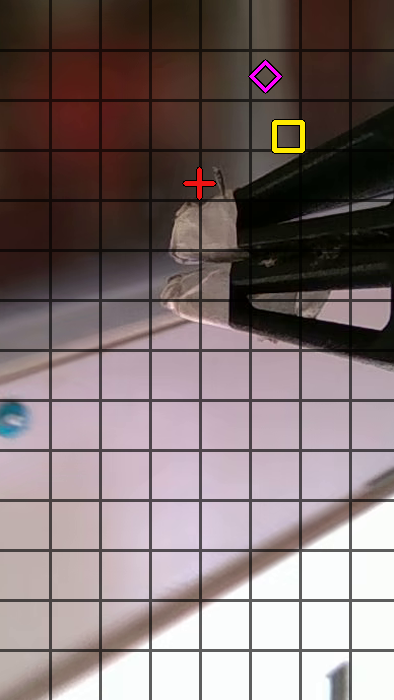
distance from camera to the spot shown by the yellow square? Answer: 71.7 centimeters
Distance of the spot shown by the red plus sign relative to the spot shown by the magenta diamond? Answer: 13.2 centimeters
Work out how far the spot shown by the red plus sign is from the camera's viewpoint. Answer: 70.7 centimeters
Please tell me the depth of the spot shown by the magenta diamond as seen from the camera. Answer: 67.9 centimeters
